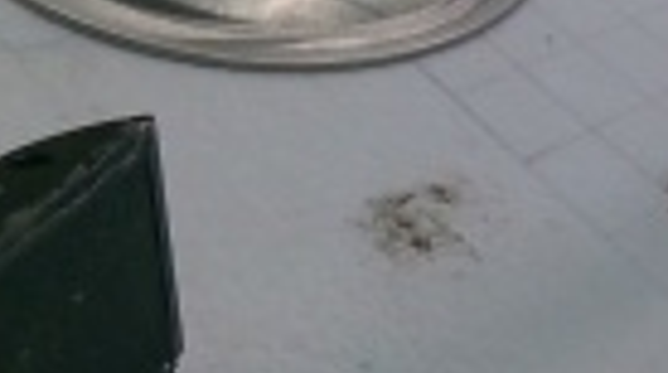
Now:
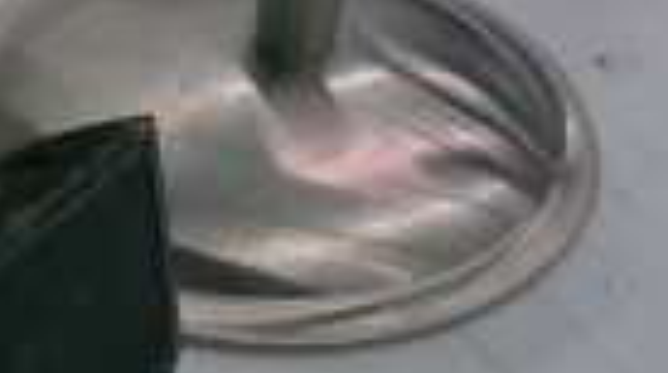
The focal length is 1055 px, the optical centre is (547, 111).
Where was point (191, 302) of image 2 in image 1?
[177, 27]
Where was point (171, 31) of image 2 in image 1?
out of view
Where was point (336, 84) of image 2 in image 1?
out of view
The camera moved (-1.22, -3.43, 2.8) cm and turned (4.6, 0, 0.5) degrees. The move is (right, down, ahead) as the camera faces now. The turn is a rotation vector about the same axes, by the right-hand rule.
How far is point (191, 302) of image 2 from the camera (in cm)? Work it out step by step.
In image 1: (177, 27)
Lens distortion: small
Corrected for the turn = (177, 27) rotated by (-4.6, 0, -0.5) degrees = (178, 115)
Parallax in y = 115 - 302 = -187 px
Pixels from centre = 115 - 111 = 4 px
Depth = (focal length · move down - pixels from centre · move ahead) / parallax = (1055 · (-3.43) - 4 · 2.8) / (-187) = (-3618.65 - 11.2) / (-187) = -3629.85 / (-187) = 19.4 cm
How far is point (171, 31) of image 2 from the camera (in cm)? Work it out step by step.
In image 1: out of view, so can't triangulate
Estimated depth ≈ 25.4 cm
